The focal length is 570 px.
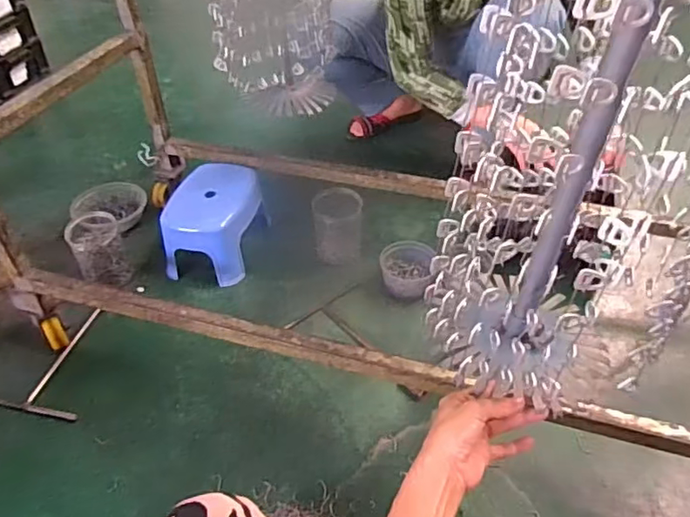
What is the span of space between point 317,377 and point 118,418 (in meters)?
0.341

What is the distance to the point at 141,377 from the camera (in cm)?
101.8

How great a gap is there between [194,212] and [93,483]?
555 millimetres

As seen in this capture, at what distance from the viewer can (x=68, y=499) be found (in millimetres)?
849

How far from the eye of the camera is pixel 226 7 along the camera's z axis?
102.8 centimetres

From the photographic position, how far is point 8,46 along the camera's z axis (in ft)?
6.432

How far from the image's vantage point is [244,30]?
1029mm

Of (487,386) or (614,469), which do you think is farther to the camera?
(614,469)

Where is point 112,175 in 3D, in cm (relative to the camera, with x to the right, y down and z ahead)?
(-64.2, -23.0, 157.2)

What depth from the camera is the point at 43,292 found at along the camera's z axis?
3.253 feet

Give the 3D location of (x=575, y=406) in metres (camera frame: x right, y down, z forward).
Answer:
(0.311, 0.199, 0.767)

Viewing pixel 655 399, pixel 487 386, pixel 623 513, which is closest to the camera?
pixel 487 386

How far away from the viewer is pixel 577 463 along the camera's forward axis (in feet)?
2.941

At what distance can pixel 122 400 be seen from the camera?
981mm

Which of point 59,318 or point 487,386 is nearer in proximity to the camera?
point 487,386

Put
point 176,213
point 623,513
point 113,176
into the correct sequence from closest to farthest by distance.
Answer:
point 623,513 < point 176,213 < point 113,176

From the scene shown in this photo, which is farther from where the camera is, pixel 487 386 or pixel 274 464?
pixel 274 464

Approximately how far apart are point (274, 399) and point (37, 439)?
38.6 centimetres

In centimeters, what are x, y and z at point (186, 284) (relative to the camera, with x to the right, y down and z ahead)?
(-33.8, 5.5, 121.7)

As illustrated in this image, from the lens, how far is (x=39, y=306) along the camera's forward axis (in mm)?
1042

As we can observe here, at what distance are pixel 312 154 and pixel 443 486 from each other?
4.531 ft

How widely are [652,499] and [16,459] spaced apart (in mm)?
979

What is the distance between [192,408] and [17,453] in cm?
27.5
